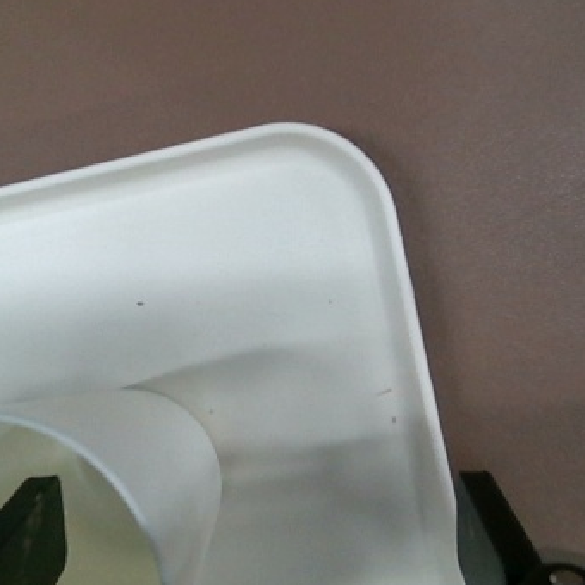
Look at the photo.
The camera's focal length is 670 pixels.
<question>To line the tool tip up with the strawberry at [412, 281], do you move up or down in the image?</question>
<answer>not in view</answer>
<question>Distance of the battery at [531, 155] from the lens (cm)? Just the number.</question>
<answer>no battery visible</answer>
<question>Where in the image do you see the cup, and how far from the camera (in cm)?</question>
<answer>[119, 449], 14.5 cm</answer>
